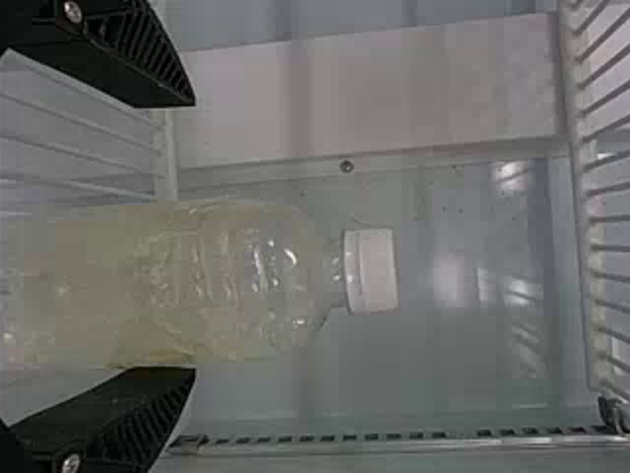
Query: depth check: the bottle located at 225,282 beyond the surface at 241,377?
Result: no
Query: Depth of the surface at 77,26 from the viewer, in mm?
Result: It's roughly 122mm from the lens.
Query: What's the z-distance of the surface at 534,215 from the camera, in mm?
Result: It's about 291mm away.
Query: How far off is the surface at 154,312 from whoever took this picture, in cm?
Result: Roughly 15cm.
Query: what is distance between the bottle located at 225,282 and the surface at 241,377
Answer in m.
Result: Around 0.20m, point to point.
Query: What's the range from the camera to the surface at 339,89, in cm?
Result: Depth: 29cm.
